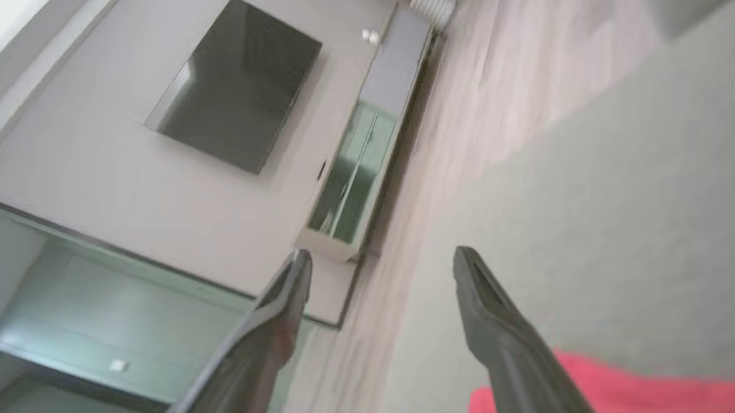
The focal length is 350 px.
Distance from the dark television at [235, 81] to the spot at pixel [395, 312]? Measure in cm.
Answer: 188.8 cm.
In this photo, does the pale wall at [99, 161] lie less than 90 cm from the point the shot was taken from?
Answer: No.
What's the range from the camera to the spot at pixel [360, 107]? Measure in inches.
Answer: 95.0 in.
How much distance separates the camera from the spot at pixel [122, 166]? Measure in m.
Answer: 2.090 m.
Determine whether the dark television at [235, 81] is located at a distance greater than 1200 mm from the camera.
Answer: Yes.
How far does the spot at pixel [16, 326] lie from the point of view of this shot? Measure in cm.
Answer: 225.0 cm.
